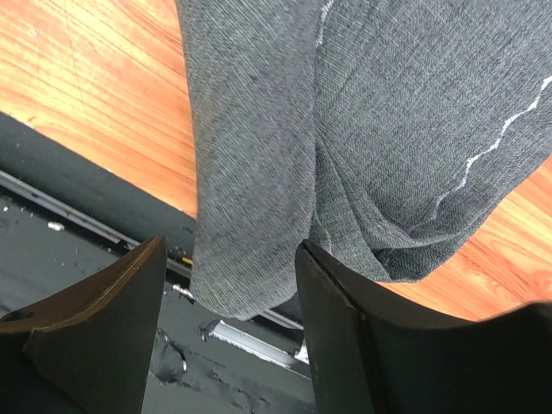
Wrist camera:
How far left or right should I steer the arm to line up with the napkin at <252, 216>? It's 0.009 m right.
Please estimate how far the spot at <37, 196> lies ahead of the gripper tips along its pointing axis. I'd say 0.047 m.
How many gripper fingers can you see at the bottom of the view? I can see two gripper fingers.
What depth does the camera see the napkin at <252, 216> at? 0.152 m or so.
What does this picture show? It shows a grey piece of fabric on a wood-grain surface beside a dark, worn area, with two dark gripper fingers close to it.
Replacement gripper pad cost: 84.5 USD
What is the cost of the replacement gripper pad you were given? The replacement gripper pad costs 84.5 USD.
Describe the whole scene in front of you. A grey cloth with light stitching lies folded over an orange-brown wood-grain surface, with one end hanging over a dark, scuffed area with metallic strips. Two dark gripper fingers reach in from the bottom, on either side of the cloth's end.
